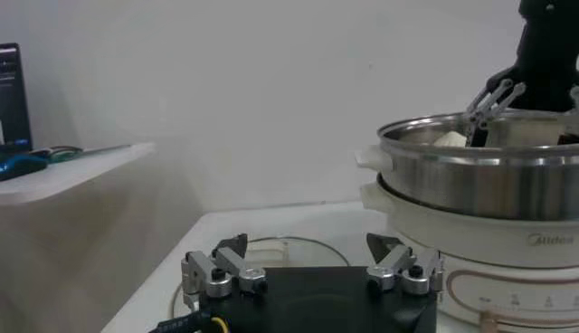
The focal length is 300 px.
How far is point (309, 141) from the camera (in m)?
0.723
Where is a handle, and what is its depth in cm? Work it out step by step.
Pixel: (373, 158)
Edge pixels: (355, 158), (391, 158)
Size in pixels = 391 − 355 = 36 px
True size ≈ 4.8 cm
Distance from the camera = focal length × true size / size in pixels = 300 × 4.8 / 36 = 40.0 cm
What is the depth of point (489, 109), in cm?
31.9
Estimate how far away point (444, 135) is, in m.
0.483
